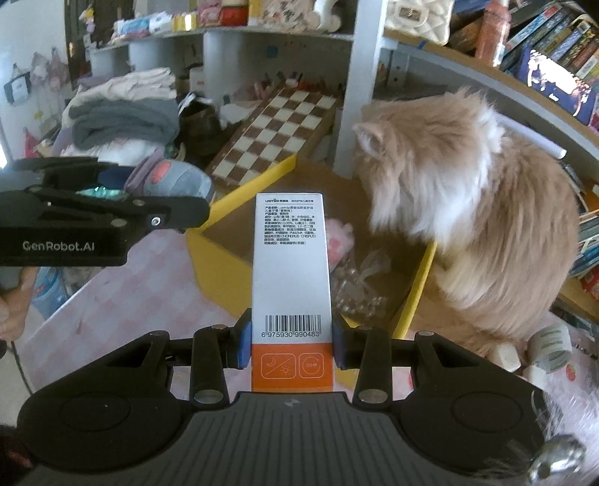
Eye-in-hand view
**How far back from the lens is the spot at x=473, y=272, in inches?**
10.8 inches.

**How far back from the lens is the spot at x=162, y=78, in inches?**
16.8 inches.

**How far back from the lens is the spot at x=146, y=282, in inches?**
14.2 inches.

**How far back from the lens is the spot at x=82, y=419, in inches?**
1.5 inches.

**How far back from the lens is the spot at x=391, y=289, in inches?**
14.7 inches.

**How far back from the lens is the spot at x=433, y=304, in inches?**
13.0 inches.

